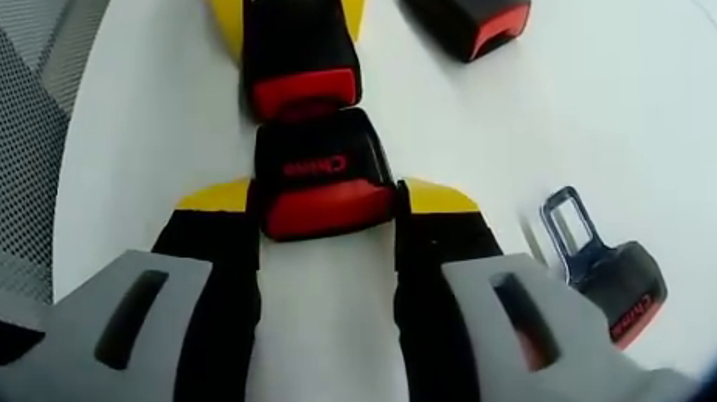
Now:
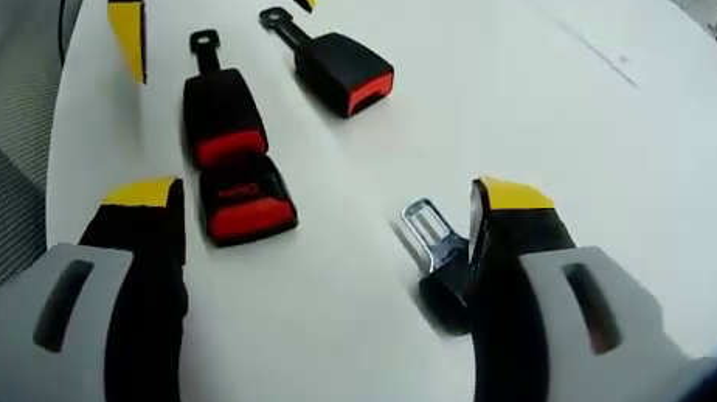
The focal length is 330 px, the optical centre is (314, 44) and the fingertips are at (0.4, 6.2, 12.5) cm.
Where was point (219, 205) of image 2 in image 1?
[286, 189]
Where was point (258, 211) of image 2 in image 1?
[343, 200]
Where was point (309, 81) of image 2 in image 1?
[420, 11]
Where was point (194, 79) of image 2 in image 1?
[265, 0]
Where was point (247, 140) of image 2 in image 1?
[333, 83]
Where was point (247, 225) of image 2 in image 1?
[326, 220]
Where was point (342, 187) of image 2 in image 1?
[462, 159]
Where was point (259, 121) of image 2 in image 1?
[354, 58]
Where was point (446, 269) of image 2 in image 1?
[589, 289]
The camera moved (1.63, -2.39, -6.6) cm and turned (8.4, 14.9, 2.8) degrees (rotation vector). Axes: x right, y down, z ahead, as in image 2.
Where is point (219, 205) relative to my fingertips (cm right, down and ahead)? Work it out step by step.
In image 1: (286, 189)
Lens distortion: too large to triangulate
Depth ≈ 15.8 cm
Right of the camera ≈ -5.1 cm
Down from the camera ≈ 8.7 cm
From the fingertips = (right, down, depth) - fingertips = (-5.1, 8.7, 15.8) - (0.4, 6.2, 12.5) = (-5.5, 2.5, 3.3) cm
If I closed now, would that point be between the fingertips? no
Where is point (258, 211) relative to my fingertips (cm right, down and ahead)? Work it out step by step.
In image 1: (343, 200)
Lens distortion: too large to triangulate
Depth ≈ 16.1 cm
Right of the camera ≈ -3.0 cm
Down from the camera ≈ 9.1 cm
From the fingertips = (right, down, depth) - fingertips = (-3.0, 9.1, 16.1) - (0.4, 6.2, 12.5) = (-3.4, 2.9, 3.6) cm
If I closed now, would that point be between the fingertips? no
